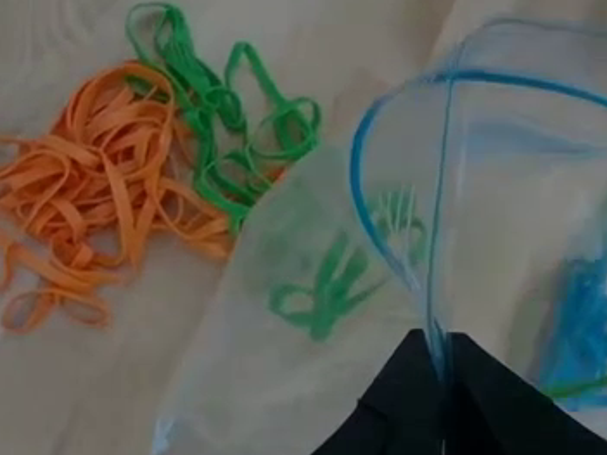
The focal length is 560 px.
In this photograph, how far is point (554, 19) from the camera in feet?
1.420

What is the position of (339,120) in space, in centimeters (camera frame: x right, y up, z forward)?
(2.4, 6.6, 35.1)

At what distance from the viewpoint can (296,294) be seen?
1.040 ft

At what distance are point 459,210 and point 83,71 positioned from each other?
0.234 m

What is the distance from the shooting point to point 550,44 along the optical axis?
1.400ft

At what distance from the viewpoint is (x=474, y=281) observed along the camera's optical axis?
1.186ft

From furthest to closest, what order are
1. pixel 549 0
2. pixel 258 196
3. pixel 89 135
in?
pixel 549 0 → pixel 258 196 → pixel 89 135

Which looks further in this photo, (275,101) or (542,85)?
(542,85)

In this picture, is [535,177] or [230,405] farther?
[535,177]

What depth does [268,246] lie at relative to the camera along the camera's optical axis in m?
0.317

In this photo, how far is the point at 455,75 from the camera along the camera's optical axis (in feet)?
1.276

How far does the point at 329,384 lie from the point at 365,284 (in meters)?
0.062

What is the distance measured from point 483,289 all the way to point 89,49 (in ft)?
0.889

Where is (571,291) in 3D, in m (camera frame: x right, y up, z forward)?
(0.192, -0.046, 0.378)

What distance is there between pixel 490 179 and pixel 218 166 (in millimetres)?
189

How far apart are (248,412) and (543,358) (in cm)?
20.5

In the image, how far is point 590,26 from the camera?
1.461 ft

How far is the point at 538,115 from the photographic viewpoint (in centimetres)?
40.8

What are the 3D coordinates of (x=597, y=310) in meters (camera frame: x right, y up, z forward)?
(0.205, -0.058, 0.365)

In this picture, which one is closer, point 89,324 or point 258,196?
point 89,324

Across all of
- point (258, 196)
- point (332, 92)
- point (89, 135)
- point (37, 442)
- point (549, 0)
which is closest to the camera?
point (37, 442)

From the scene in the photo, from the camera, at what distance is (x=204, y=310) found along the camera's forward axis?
0.989 feet

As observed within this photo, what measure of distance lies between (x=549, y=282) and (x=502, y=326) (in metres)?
0.054
